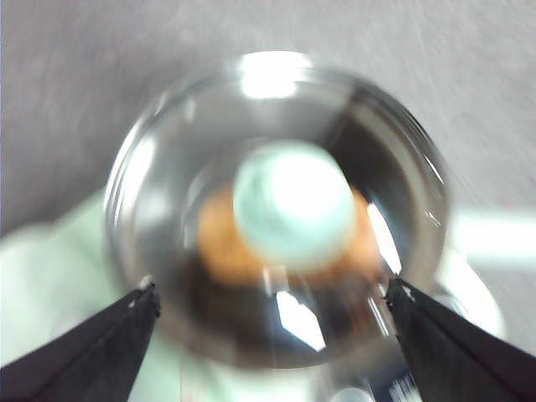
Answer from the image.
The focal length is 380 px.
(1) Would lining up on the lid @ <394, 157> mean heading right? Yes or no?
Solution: Yes.
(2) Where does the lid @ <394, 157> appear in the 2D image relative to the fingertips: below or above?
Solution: Above.
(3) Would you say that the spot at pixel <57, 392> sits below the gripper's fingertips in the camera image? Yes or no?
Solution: Yes.
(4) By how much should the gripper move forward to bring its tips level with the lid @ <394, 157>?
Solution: Approximately 82 mm.
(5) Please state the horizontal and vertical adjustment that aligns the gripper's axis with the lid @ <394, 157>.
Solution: Right 59 mm and up 25 mm.
